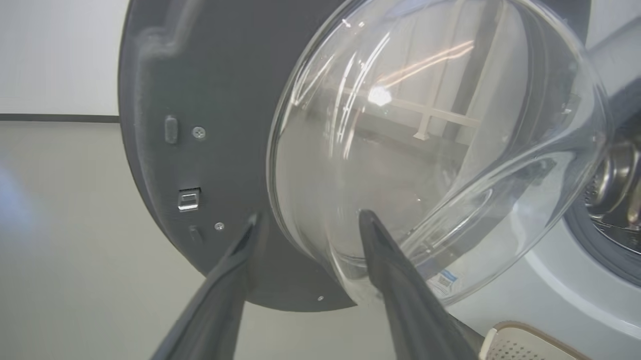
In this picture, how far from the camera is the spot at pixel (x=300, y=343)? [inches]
~19.3 inches.
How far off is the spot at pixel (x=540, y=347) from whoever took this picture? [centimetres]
~41.5 centimetres.
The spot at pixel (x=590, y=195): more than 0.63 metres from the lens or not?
No.
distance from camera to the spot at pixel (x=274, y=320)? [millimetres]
~524 millimetres.
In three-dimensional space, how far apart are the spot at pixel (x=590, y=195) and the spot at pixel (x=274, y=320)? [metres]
~0.581 metres.
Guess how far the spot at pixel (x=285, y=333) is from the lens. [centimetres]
~50.3 centimetres.
